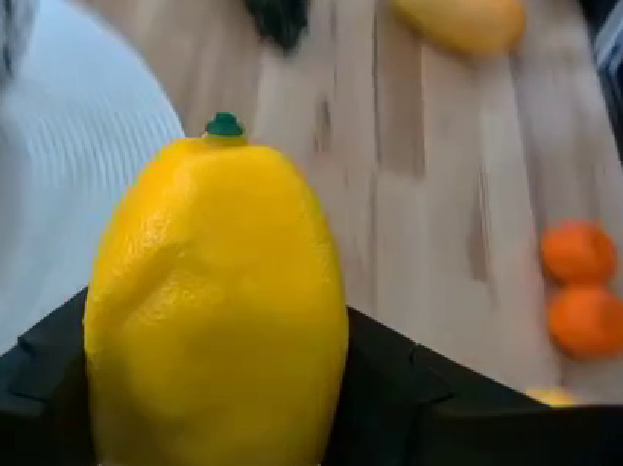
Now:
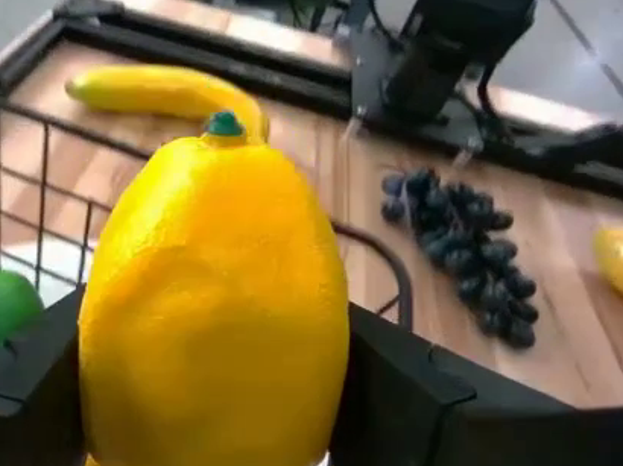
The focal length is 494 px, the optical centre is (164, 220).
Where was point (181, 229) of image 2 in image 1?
moved
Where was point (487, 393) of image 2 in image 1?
on the gripper
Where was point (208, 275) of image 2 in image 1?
moved
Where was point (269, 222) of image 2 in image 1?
moved
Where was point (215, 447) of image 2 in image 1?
moved
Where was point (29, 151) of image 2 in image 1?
out of view
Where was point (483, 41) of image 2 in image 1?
out of view
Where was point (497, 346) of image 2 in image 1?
[268, 49]
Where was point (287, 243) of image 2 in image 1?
moved
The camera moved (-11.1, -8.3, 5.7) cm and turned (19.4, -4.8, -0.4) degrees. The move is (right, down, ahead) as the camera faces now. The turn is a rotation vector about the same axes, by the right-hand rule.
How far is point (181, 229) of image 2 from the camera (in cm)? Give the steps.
In image 1: it moved, so can't triangulate
Depth by eye: about 7.4 cm
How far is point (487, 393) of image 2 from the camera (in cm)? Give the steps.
In image 1: it moves with the camera, so can't triangulate
Depth by eye: about 6.1 cm
